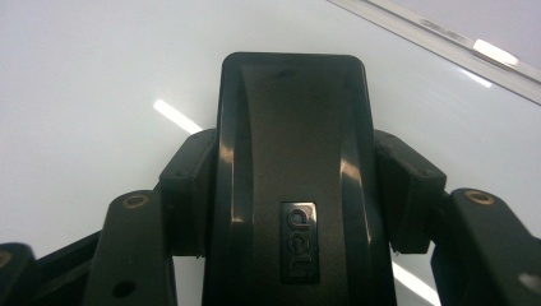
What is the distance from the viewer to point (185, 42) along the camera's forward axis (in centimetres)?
13.7

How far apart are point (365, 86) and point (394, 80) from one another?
0.046 metres

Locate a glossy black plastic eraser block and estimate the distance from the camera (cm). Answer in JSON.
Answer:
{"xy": [294, 172], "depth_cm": 7.9}

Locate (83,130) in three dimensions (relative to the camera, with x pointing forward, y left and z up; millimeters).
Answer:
(118, 80, 9)

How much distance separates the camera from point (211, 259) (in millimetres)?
71

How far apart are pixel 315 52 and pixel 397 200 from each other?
0.088 metres

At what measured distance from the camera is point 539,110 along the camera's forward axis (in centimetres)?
12.5

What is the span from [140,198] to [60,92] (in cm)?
9.4

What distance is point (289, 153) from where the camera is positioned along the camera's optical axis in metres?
0.082

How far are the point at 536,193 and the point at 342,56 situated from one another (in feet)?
0.322

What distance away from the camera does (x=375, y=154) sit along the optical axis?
8.5 cm

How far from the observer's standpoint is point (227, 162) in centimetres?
8.1

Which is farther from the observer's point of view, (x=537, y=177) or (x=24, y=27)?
(x=24, y=27)

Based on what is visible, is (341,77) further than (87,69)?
No

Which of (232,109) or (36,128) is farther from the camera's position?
(36,128)

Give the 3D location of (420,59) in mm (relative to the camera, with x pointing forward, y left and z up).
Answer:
(134, -73, 46)

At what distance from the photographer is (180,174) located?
0.223ft

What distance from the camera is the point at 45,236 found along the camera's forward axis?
10.2cm
